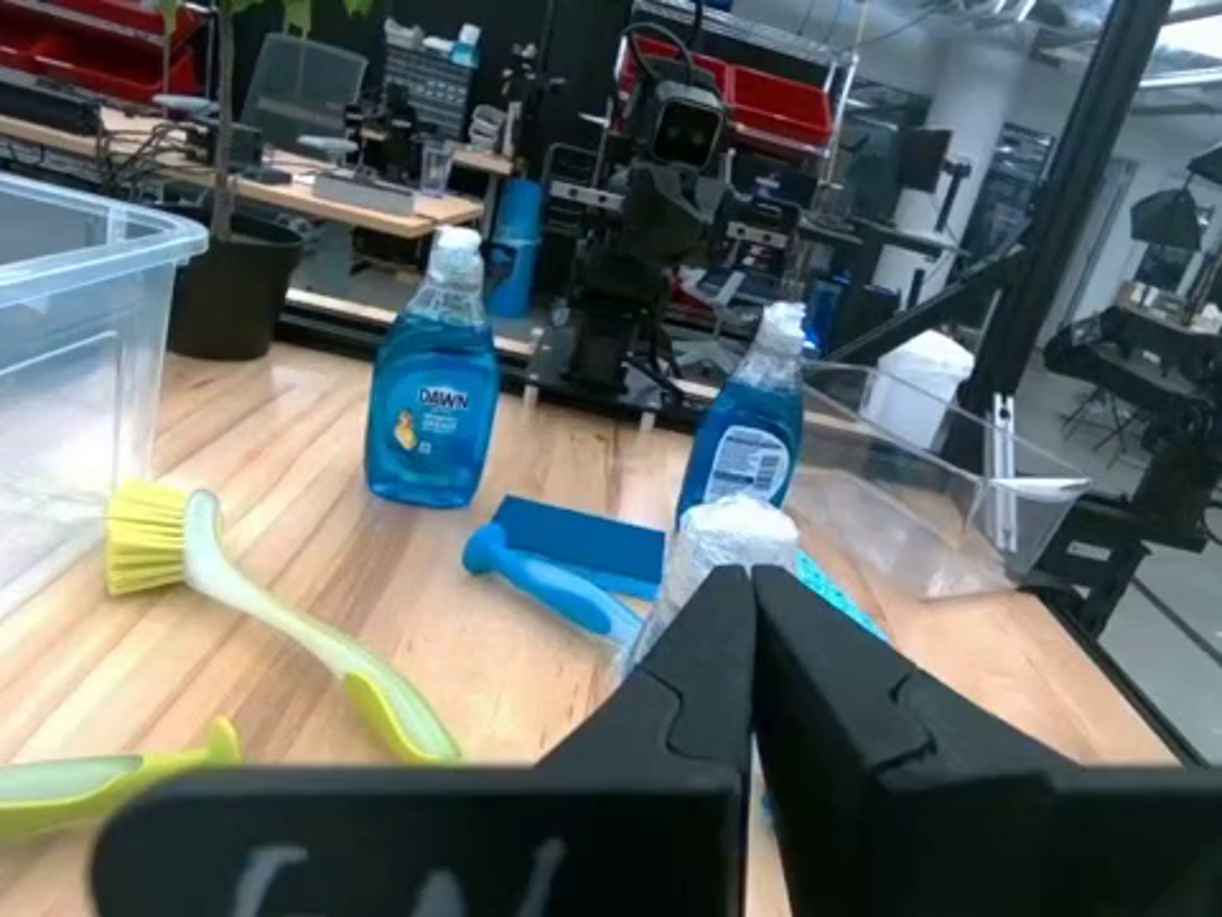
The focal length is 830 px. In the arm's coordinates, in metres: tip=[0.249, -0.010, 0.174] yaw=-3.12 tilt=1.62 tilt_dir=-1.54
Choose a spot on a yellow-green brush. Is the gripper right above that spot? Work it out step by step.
Yellow-green brush: at (166, 551)
Where the gripper would land: below the image
Offset right in the image ≈ -0.204 m
Offset up in the image ≈ 0.234 m
Image right, in the arm's axes = (cos(yaw), sin(yaw)) = (cos(-3.12), sin(-3.12)) = (-1.000, -0.022)
Image up, in the arm's axes = (-sin(yaw), cos(yaw)) = (0.022, -1.000)
Move = offset right × image right + offset up × image up = -0.204 × (-1.000, -0.022) + 0.234 × (0.022, -1.000) = (0.209, -0.230) m
New position = tip + move = (0.249, -0.010) + (0.209, -0.230) = (0.458, -0.240) m
Length of the move = √(0.209² + (-0.230)²) = 0.311 m
Lined up (within 0.02 m)? 0.311 ≥ 0.02, so no
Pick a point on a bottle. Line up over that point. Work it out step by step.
Bottle: at (431, 408)
Where the gripper would land: below the image
Offset right in the image ≈ -0.136 m
Offset up in the image ≈ 0.376 m
Image right, in the arm's axes = (cos(yaw), sin(yaw)) = (cos(-3.12), sin(-3.12)) = (-1.000, -0.022)
Image up, in the arm's axes = (-sin(yaw), cos(yaw)) = (0.022, -1.000)
Move = offset right × image right + offset up × image up = -0.136 × (-1.000, -0.022) + 0.376 × (0.022, -1.000) = (0.144, -0.373) m
New position = tip + move = (0.249, -0.010) + (0.144, -0.373) = (0.393, -0.383) m
Length of the move = √(0.144² + (-0.373)²) = 0.400 m
Lined up before the move (within 0.02 m)? 0.400 ≥ 0.02, so no
